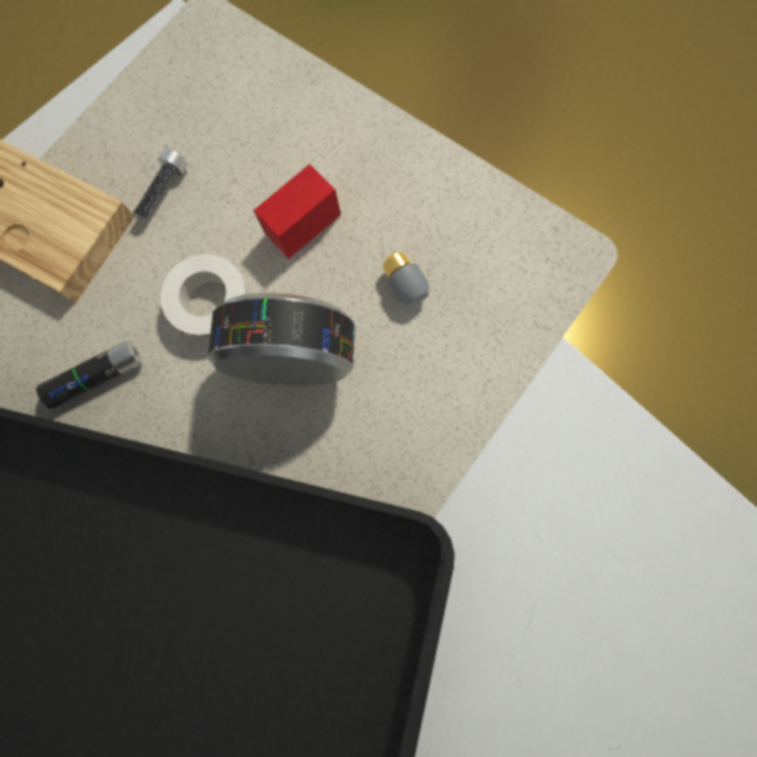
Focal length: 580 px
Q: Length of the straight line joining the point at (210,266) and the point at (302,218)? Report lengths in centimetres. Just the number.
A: 7
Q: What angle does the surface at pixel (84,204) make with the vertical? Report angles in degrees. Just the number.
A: 90
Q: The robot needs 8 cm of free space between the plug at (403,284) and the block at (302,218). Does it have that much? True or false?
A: False
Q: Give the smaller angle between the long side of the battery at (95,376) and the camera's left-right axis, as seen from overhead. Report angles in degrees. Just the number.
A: 28
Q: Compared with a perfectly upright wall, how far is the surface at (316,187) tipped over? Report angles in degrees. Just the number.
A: 90
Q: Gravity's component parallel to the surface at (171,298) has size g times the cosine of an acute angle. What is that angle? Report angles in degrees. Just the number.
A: 89
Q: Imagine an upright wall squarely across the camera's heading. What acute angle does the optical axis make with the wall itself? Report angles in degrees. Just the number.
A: 13
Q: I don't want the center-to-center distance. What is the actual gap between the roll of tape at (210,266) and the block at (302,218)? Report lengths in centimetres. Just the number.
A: 3
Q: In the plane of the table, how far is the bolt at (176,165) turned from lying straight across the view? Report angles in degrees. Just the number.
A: 64
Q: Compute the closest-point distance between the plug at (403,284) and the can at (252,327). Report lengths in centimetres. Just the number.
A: 4
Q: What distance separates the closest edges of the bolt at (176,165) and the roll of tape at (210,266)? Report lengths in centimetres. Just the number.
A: 5
